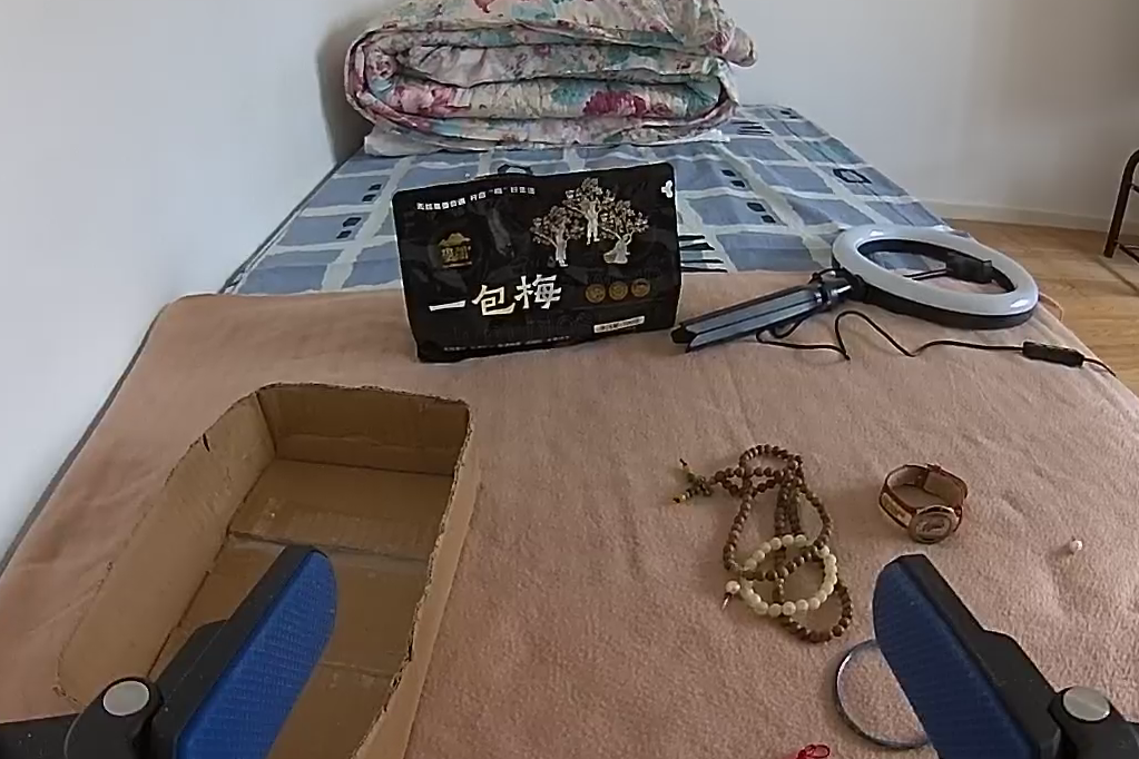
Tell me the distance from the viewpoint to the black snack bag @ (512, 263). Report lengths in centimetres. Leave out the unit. 56.1
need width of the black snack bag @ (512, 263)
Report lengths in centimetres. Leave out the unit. 14.7
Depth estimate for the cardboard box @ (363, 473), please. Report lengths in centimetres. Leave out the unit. 44.5
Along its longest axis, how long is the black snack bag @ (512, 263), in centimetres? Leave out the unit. 23.4
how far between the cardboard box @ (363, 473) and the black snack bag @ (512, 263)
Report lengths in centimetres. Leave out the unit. 21.5
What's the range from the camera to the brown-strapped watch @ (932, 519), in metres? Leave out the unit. 0.392
